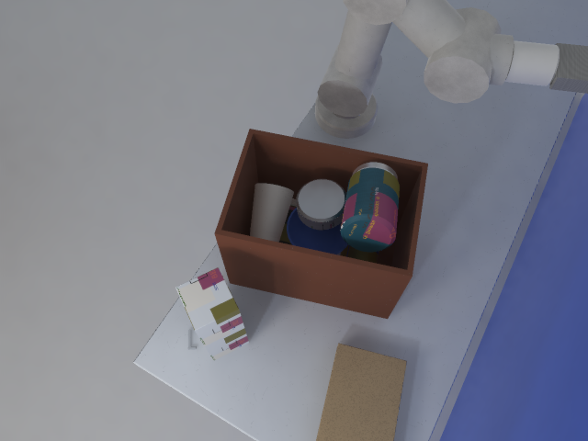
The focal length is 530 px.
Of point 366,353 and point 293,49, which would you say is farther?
point 293,49

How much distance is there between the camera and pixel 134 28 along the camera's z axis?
91.99 inches

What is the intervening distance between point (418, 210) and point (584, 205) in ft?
2.450

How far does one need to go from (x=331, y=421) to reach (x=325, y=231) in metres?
0.310

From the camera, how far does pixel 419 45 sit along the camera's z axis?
85.7 cm

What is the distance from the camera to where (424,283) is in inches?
39.04

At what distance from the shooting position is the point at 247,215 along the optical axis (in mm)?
979

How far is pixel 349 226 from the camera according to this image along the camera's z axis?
2.583 ft

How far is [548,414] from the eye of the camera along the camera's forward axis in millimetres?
899

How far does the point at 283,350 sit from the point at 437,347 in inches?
10.84

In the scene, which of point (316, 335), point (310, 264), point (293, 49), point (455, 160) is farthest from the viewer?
point (293, 49)

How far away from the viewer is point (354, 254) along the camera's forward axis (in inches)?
35.81

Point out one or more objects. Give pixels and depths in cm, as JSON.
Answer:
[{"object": "can", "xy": [321, 204], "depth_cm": 86.2}, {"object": "cup", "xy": [269, 210], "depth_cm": 90.1}, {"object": "box", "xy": [213, 313], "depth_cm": 75.4}, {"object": "jar", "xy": [371, 208], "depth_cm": 77.8}]

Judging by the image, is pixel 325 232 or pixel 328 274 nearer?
pixel 328 274

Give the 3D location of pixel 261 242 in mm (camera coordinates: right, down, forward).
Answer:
(-49, 32, 788)

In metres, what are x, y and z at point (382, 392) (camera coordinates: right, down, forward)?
(0.147, 0.286, 0.873)

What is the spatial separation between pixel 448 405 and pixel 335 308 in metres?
0.874

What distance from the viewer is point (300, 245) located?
888mm
